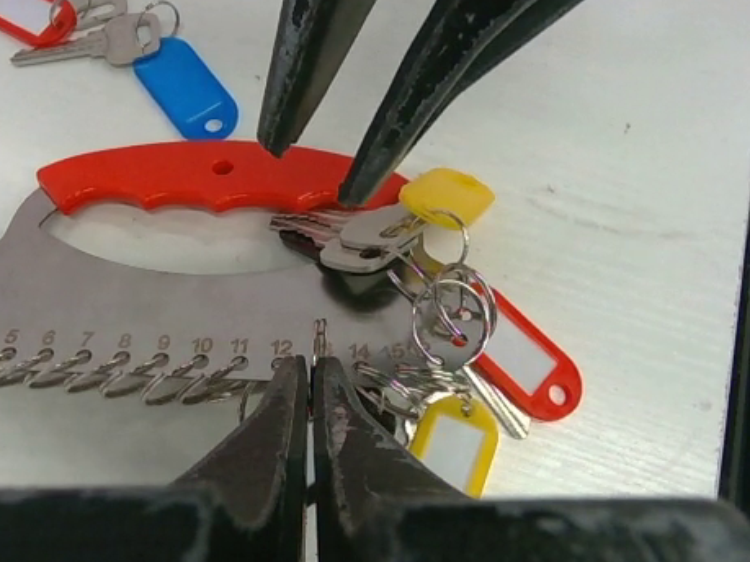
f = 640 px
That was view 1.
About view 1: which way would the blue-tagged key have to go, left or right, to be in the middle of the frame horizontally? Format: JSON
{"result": "right"}

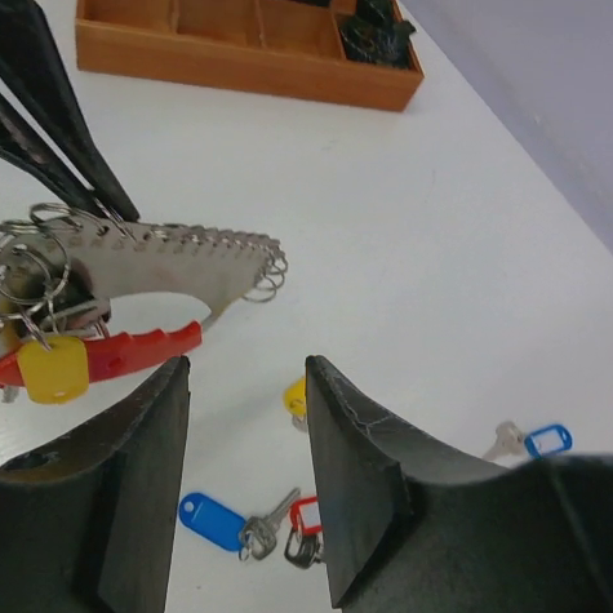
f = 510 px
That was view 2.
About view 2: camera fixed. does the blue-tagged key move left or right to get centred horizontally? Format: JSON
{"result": "right"}

